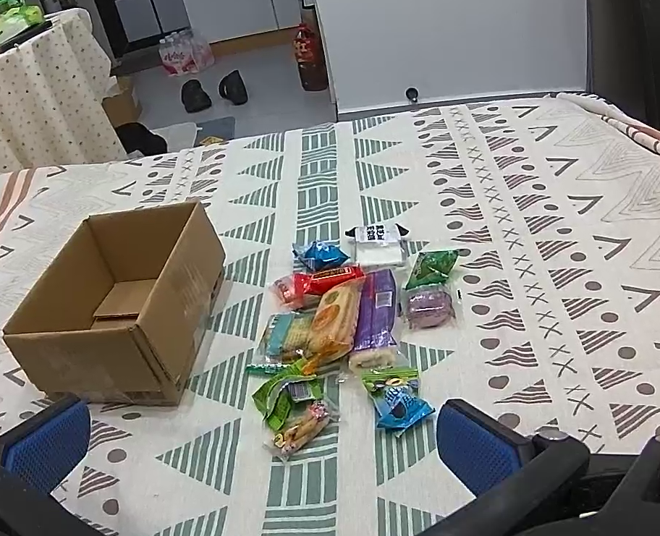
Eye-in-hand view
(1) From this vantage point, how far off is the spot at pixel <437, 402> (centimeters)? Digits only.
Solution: 42.4
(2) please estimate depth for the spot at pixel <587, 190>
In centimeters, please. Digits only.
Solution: 60.5
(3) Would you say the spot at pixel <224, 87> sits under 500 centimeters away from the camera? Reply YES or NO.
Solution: YES
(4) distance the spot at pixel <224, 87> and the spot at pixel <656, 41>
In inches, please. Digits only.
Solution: 73.9
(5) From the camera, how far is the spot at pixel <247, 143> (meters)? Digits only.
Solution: 0.877
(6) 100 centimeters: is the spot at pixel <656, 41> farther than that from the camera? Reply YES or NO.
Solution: NO
